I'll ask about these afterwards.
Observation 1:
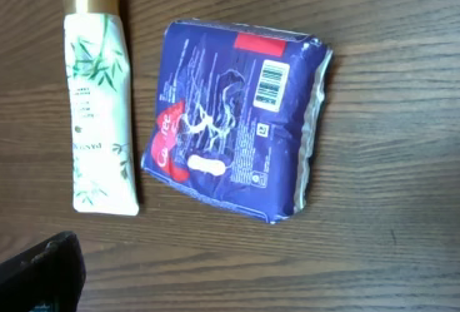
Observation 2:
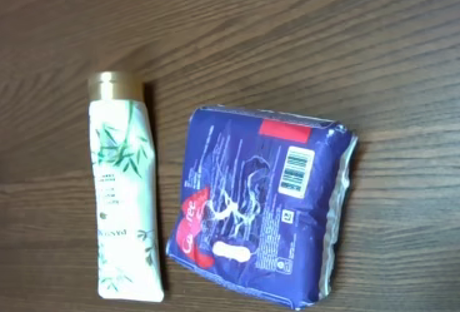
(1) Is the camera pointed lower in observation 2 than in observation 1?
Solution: No.
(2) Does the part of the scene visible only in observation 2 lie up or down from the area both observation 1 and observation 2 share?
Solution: Up.
